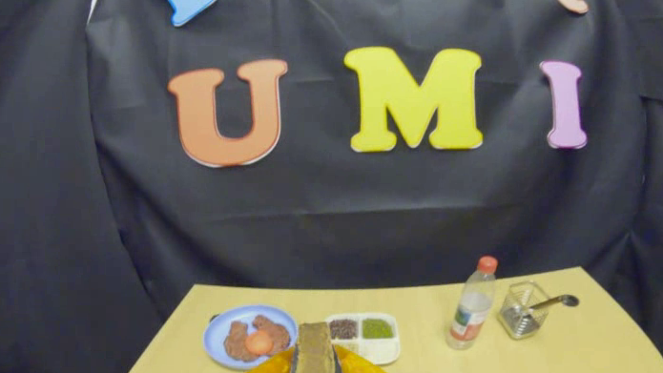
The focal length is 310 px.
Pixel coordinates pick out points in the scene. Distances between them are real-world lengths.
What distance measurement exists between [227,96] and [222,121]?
0.076m

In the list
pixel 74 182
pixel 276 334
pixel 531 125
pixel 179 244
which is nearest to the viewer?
pixel 276 334

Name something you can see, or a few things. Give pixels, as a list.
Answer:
- wooden table (597, 360)
- clear cup (524, 310)

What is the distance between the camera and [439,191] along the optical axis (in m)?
0.790

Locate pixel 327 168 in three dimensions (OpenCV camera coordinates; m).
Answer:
(-0.010, -0.053, 0.780)

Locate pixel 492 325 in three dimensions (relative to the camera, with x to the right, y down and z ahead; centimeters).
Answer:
(36.4, 34.7, 54.8)

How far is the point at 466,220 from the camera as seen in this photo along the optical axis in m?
0.799

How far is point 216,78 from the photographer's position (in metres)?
0.715

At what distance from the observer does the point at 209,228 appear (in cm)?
78.9

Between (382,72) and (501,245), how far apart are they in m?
0.666

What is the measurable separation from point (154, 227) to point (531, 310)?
0.989 m

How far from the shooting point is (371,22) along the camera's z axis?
684 millimetres

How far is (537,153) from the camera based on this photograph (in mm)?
735

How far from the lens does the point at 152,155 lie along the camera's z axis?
72.6 cm

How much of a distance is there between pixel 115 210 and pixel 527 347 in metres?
1.122

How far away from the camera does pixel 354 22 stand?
2.250 feet

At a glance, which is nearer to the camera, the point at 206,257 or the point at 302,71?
the point at 302,71

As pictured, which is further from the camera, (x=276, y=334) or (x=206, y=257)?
(x=206, y=257)
